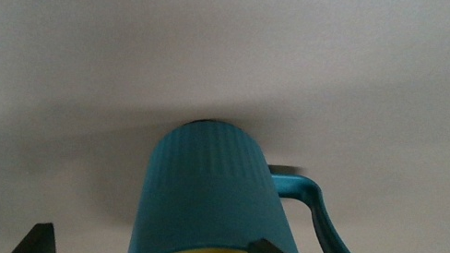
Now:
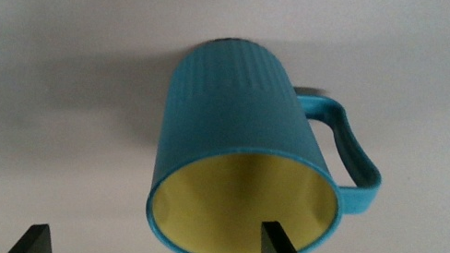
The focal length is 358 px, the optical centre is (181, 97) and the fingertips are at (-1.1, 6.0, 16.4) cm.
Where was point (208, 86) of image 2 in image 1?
[183, 172]
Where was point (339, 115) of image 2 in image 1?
[316, 196]
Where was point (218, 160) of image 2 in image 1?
out of view
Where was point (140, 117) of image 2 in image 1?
[117, 197]
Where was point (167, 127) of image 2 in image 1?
[141, 216]
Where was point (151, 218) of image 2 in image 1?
out of view
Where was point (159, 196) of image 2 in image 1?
out of view
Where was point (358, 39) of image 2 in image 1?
[337, 110]
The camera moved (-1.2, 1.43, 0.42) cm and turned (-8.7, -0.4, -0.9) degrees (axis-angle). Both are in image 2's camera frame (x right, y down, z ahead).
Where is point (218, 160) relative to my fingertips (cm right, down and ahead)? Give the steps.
Same point in image 1: out of view, so can't triangulate
Depth by eye ~ 20.5 cm
Right of the camera = (x - centre x) * depth / focal length = (218 - 181) * 20.5 / 358 = 2.1 cm
Down from the camera = (y - centre y) * depth / focal length = (160 - 97) * 20.5 / 358 = 3.6 cm
Offset = (right, down, depth) - fingertips = (2.1, 3.6, 20.5) - (-1.1, 6.0, 16.4) = (3.2, -2.4, 4.1) cm
Between the fingers? no
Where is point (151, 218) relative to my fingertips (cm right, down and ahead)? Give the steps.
Same point in image 1: out of view, so can't triangulate
Depth by eye ~ 15.7 cm
Right of the camera = (x - centre x) * depth / focal length = (151 - 181) * 15.7 / 358 = -1.3 cm
Down from the camera = (y - centre y) * depth / focal length = (218 - 97) * 15.7 / 358 = 5.3 cm
Offset = (right, down, depth) - fingertips = (-1.3, 5.3, 15.7) - (-1.1, 6.0, 16.4) = (-0.2, -0.7, -0.7) cm
Between the fingers? yes
